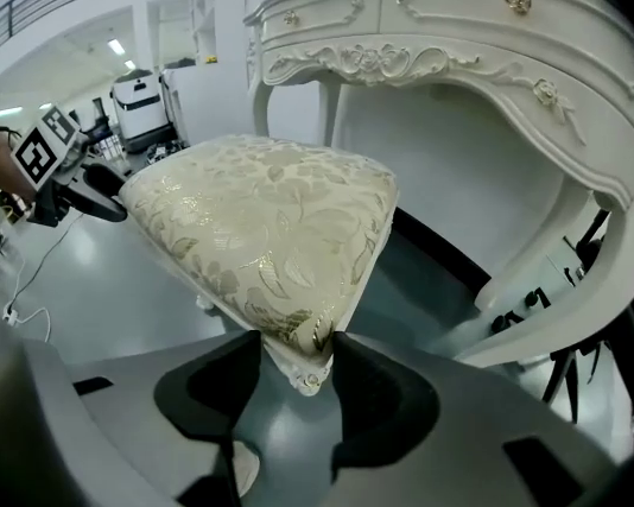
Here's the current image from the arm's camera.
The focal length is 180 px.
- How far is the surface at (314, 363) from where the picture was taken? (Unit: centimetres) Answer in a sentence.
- In camera coordinates, the surface at (314, 363) has a depth of 9.2 cm.
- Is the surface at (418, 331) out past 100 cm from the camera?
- nope
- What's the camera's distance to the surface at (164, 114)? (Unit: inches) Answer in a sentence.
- Along the camera's viewing axis, the surface at (164, 114) is 56.8 in out.
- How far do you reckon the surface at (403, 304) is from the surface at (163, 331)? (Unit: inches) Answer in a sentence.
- In the real scene, the surface at (403, 304) and the surface at (163, 331) are separated by 31.3 in, point to point.
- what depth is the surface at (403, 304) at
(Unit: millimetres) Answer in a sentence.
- In camera coordinates, the surface at (403, 304) has a depth of 626 mm.
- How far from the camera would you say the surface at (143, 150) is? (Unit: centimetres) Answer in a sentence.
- The range from the camera to the surface at (143, 150) is 141.3 cm.
